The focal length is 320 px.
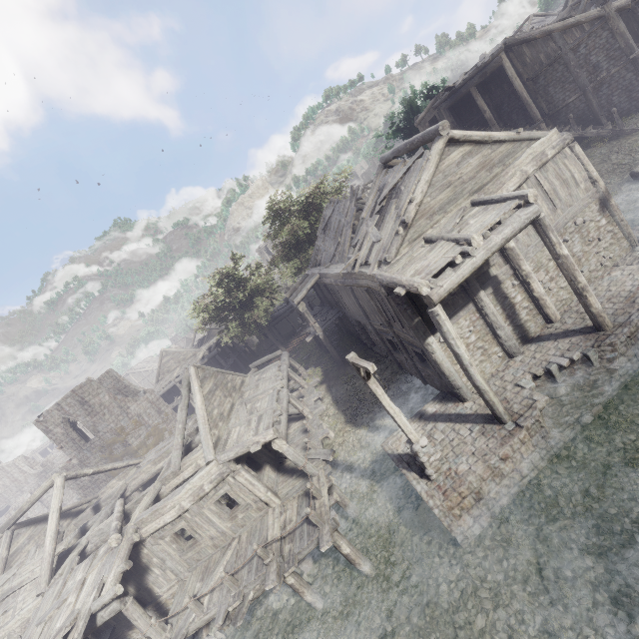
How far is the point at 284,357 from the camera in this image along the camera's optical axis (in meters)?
22.0

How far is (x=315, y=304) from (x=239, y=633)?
33.0 m

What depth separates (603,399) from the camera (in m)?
10.0

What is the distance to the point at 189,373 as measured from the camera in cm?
1545

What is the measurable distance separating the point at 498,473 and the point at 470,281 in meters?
6.35

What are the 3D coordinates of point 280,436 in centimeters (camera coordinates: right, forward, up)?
(-155, 1256, -461)

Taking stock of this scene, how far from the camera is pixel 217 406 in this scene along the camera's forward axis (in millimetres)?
15242

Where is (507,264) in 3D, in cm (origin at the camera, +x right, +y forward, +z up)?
(722, 1226, 213)

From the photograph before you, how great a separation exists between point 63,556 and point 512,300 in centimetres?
2362

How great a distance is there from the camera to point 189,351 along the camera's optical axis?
40594 millimetres

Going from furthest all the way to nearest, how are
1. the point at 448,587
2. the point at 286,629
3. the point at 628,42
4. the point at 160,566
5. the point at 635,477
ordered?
the point at 628,42, the point at 160,566, the point at 286,629, the point at 448,587, the point at 635,477

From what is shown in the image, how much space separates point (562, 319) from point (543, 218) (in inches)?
187

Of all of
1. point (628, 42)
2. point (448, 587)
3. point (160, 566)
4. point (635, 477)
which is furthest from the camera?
point (628, 42)

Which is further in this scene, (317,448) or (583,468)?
(317,448)

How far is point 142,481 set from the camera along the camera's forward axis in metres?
19.2

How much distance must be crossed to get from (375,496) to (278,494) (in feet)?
13.3

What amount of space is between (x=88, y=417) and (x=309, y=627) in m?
24.9

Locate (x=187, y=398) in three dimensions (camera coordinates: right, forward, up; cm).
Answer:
(-641, 1547, -384)

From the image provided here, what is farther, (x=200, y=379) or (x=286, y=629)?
(x=200, y=379)

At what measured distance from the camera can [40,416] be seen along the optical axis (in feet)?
88.7

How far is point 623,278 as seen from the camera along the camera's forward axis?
12.2m

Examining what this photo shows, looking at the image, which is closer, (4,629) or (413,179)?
(413,179)

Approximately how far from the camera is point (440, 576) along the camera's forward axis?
9.26 metres
